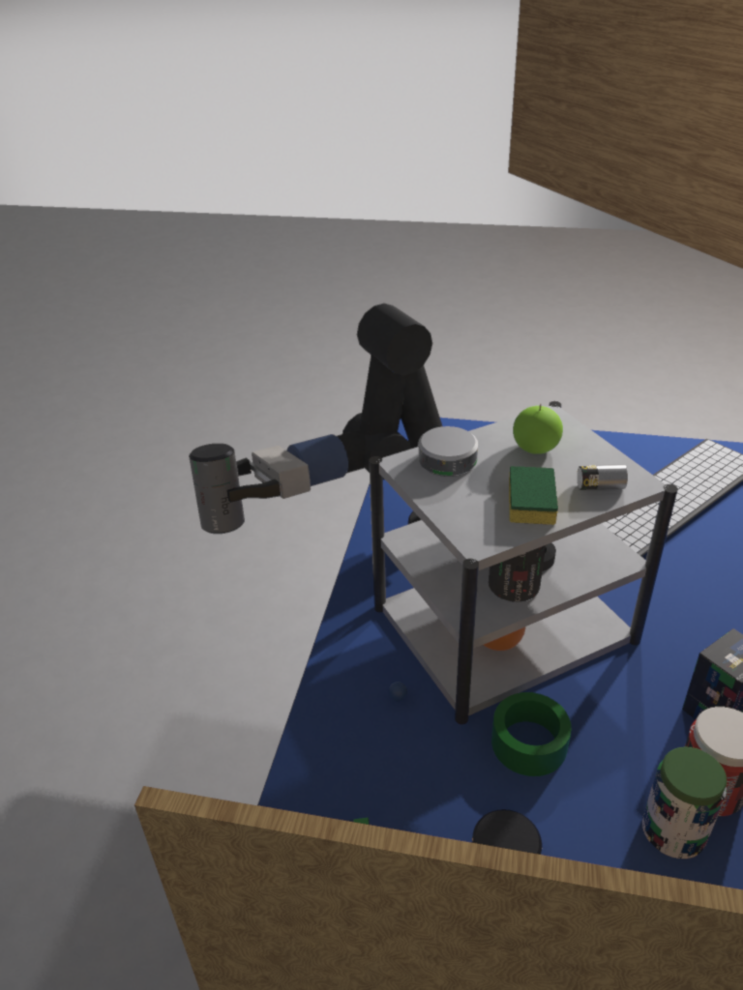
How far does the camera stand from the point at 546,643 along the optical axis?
1285 millimetres

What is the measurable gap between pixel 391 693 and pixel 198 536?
182.1 centimetres

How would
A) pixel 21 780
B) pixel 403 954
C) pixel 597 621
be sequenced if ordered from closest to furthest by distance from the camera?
1. pixel 403 954
2. pixel 597 621
3. pixel 21 780

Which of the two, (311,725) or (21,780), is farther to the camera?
(21,780)

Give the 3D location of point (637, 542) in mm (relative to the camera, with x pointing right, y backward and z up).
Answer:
(475, -1470, -86)

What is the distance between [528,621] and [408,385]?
0.40 metres

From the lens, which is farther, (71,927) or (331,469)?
(71,927)

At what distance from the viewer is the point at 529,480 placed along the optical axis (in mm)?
1100

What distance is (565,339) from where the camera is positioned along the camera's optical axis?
404.1 centimetres

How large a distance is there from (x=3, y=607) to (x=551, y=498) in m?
2.15

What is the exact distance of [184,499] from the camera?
308.5 centimetres

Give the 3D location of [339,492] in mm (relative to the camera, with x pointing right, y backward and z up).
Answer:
(-122, -3091, 9)

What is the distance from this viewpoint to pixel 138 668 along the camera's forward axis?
2426 mm

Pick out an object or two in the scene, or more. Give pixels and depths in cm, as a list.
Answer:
- can [214, 487]: 118.1 cm

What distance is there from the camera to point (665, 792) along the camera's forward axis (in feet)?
3.19

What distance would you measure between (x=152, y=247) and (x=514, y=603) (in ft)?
15.39

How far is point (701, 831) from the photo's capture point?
0.98 metres

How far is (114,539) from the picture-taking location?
2.90 m
